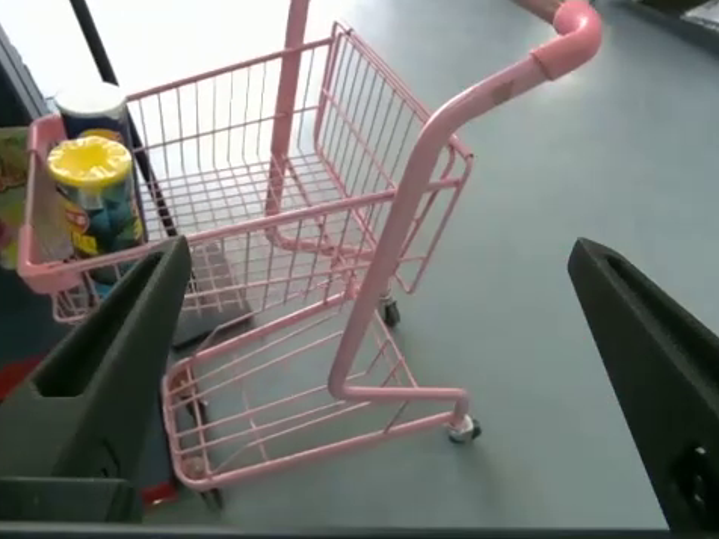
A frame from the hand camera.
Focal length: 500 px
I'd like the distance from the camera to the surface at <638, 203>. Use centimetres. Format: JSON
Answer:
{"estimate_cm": 170.3}
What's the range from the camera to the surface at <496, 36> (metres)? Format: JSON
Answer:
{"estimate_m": 2.556}
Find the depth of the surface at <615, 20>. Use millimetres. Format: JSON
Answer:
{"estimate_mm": 2566}
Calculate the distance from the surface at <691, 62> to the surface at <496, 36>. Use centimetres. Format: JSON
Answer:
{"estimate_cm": 88.9}
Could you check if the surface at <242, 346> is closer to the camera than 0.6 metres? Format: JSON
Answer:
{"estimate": false}
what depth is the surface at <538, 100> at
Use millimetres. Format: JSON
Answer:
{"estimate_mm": 2086}
